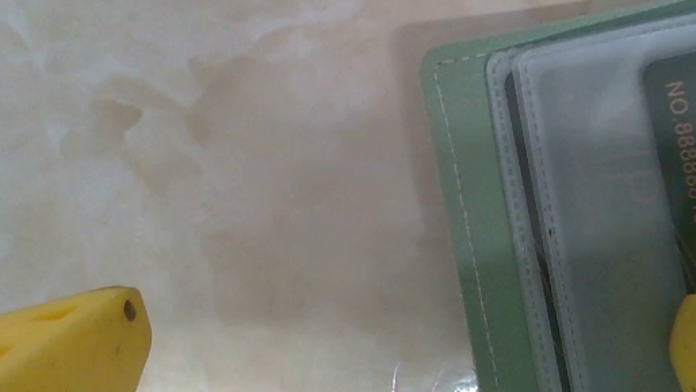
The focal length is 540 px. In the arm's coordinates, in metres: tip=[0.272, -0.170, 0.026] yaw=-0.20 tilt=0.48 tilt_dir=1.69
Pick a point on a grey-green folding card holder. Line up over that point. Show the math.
Grey-green folding card holder: at (570, 357)
Where the gripper would land: (424, 289)
Error right in the image: about 0.028 m
Error up in the image: about -0.008 m
Image right, in the arm's axes = (cos(yaw), sin(yaw)) = (cos(-0.20), sin(-0.20)) = (0.980, -0.199)
Image up, in the arm's axes = (-sin(yaw), cos(yaw)) = (0.199, 0.980)
Move = error right * image right + error up * image up = 0.028 * (0.980, -0.199) + (-0.008) * (0.199, 0.980) = (0.026, -0.013) m
Goal = tip + move = (0.272, -0.170) + (0.026, -0.013) = (0.298, -0.183) m
Length of the move = sqrt(0.026^2 + (-0.013)^2) = 0.029 m
Lined up before the move (within 0.02 m)? 0.029 >= 0.02, so no
